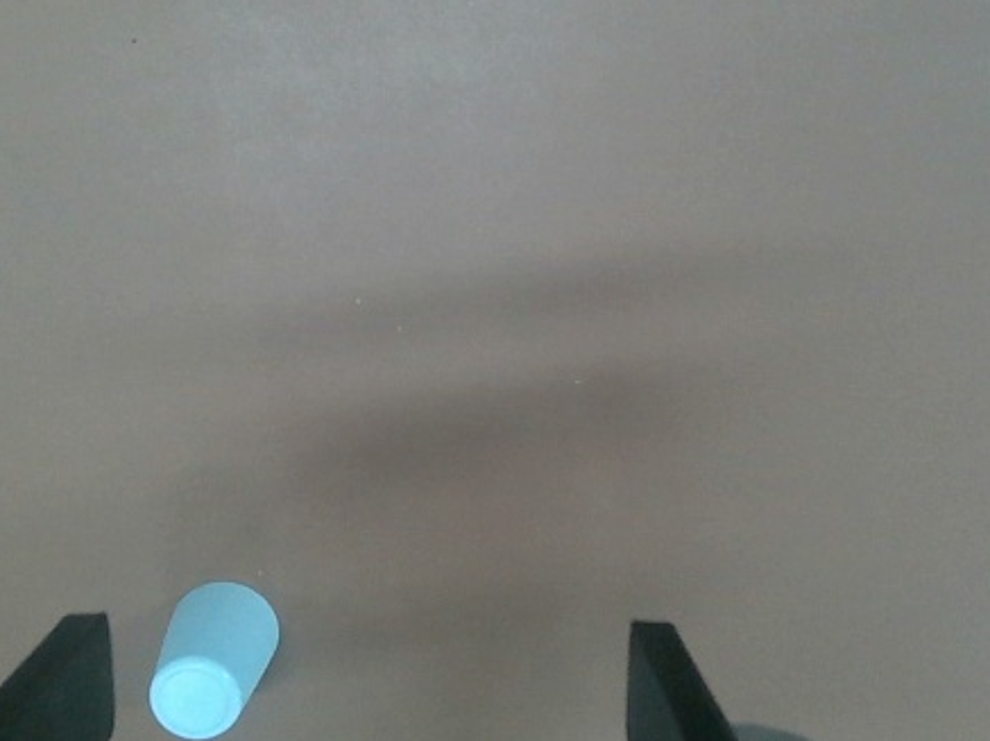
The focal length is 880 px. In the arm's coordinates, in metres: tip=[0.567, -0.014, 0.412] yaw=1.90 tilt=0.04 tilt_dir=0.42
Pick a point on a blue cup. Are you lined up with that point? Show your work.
Blue cup: at (220, 642)
Going straight down, the gripper lands at: (411, 311)
Error right in the picture ≈ -0.122 m
Error up in the picture ≈ -0.199 m
Picture right, in the arm's axes = (cos(yaw), sin(yaw)) = (cos(1.90), sin(1.90)) = (-0.323, 0.946)
Picture up, in the arm's axes = (-sin(yaw), cos(yaw)) = (-0.946, -0.323)
Move = error right · picture right + error up · picture up = -0.122 · (-0.323, 0.946) + (-0.199) · (-0.946, -0.323) = (0.228, -0.051) m
New position = tip + move = (0.567, -0.014) + (0.228, -0.051) = (0.795, -0.065) m
Distance to move = √(0.228² + (-0.051)²) = 0.234 m
Lined up (within 0.02 m)? 0.234 ≥ 0.02, so no
